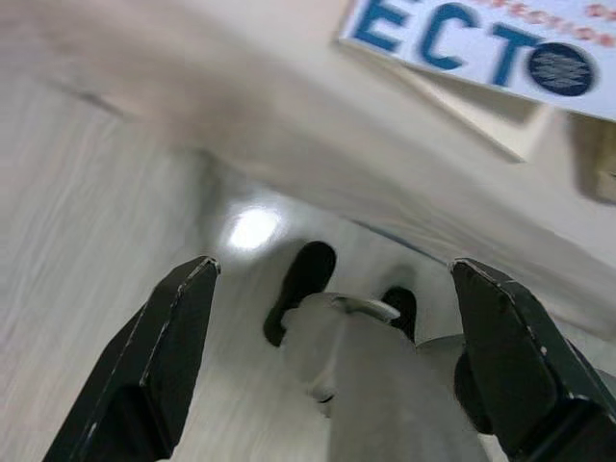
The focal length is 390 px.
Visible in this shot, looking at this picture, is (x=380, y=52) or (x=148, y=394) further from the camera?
(x=380, y=52)

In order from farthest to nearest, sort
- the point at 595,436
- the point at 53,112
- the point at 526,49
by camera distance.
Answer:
1. the point at 53,112
2. the point at 526,49
3. the point at 595,436

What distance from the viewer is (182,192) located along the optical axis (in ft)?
2.039

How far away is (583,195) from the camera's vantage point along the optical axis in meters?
0.287

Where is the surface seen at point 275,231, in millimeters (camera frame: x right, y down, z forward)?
(-66, -3, 650)

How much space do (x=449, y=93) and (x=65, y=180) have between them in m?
0.582

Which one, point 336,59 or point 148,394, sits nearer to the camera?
point 148,394

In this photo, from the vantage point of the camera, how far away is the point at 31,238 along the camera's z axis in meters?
0.596

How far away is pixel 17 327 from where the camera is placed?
60.3cm

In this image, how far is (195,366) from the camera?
0.304ft

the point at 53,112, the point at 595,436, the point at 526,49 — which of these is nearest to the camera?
the point at 595,436

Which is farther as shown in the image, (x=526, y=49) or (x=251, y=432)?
(x=251, y=432)

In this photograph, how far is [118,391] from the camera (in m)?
0.066

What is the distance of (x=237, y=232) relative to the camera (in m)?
0.641

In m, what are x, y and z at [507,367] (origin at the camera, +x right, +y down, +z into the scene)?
(0.039, 0.027, 0.081)

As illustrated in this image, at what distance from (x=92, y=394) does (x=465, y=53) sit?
22.2 centimetres

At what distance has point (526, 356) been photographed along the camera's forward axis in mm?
76

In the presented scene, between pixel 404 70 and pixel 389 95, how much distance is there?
0.67 inches

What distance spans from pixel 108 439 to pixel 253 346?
0.616 meters

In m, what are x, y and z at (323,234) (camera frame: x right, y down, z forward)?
(0.013, 0.002, 0.662)

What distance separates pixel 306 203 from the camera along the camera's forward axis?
65.4 centimetres

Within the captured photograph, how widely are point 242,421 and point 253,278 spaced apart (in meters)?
0.240

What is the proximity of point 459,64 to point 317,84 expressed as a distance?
0.274 ft
